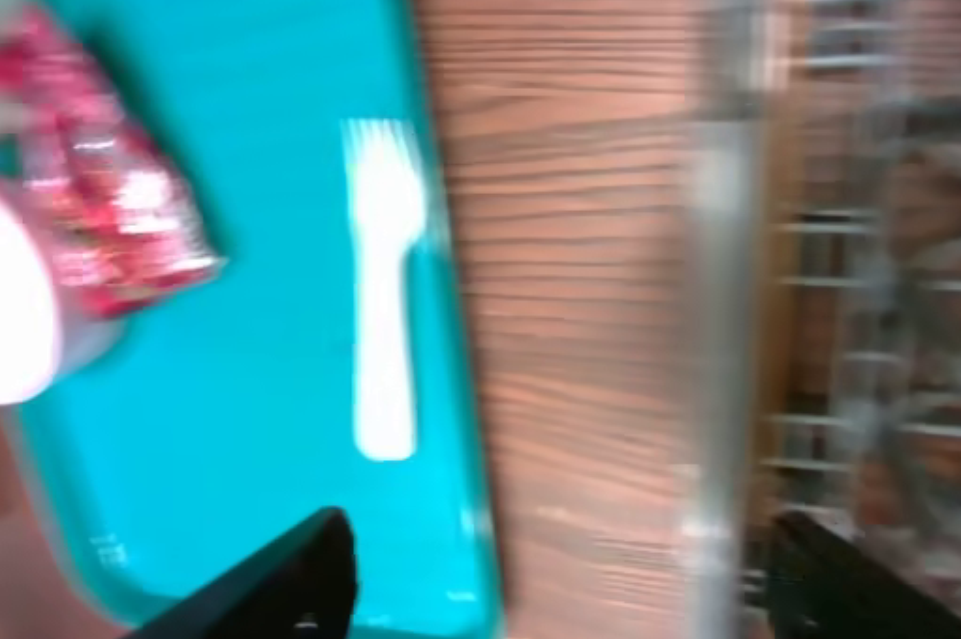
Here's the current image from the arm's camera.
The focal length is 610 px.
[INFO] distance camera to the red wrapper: 28.3 cm
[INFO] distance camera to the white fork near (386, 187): 26.0 cm
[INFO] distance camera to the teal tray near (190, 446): 34.8 cm
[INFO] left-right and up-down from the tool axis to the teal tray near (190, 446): Left: 21.3 cm / down: 14.0 cm
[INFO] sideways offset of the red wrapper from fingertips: Left: 21.3 cm
